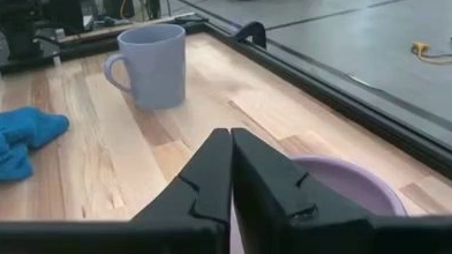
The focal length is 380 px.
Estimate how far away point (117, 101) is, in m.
0.545
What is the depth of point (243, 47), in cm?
66.7
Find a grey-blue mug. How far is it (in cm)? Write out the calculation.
Position in the image: (159, 74)
Edge pixels: (104, 66), (185, 66)
Apparent size = 185 - 104 = 81 px
Actual size ≈ 10.4 cm
Distance = focal length · actual size / apparent size = 380 · 10.4 / 81 = 48.8 cm
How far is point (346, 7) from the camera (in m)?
4.022
